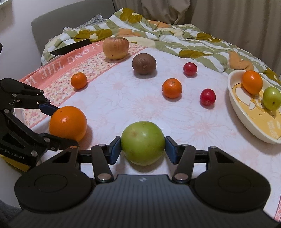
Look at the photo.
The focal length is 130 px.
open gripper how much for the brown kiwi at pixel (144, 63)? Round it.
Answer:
5 centimetres
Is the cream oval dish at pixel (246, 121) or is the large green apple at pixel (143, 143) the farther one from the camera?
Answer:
the cream oval dish
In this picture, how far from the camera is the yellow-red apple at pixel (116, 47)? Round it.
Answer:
30 centimetres
